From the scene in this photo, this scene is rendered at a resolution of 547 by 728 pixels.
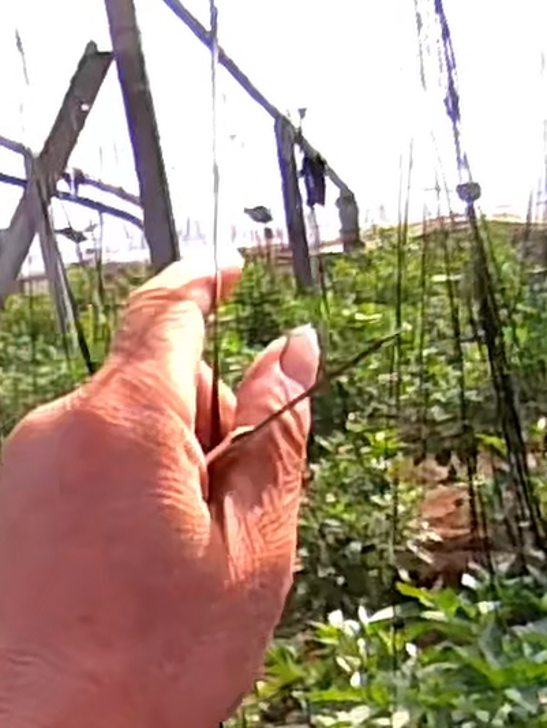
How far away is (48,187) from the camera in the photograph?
282.5cm

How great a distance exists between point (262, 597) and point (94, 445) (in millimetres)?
59

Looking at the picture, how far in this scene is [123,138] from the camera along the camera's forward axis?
281.7cm

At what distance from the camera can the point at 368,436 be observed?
271.8 cm

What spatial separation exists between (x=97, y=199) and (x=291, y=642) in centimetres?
167.2

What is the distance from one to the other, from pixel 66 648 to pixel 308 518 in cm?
236.4

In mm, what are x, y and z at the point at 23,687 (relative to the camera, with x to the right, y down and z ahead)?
(-55, 72, 208)

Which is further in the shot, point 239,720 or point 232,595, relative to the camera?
point 239,720

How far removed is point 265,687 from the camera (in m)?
1.626

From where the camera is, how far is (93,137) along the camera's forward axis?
9.238ft

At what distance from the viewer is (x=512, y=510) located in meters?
2.425

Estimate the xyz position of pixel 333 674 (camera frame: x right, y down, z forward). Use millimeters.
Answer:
(99, 511, 1572)

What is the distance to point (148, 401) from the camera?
22.8 centimetres

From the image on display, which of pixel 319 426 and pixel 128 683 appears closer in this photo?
pixel 128 683

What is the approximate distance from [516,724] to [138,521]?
125.6cm

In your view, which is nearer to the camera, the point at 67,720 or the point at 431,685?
the point at 67,720

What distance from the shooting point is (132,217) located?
2.919 metres

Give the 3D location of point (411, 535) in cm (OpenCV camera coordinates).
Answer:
(34.7, 43.3, 245.0)

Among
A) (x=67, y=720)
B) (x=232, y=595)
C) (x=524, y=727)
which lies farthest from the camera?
(x=524, y=727)

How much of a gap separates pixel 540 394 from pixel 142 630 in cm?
258.6

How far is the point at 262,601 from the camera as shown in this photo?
0.784 ft

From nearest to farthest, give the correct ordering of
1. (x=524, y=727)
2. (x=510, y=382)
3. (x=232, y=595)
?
1. (x=232, y=595)
2. (x=524, y=727)
3. (x=510, y=382)

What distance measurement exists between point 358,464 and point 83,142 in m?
1.202
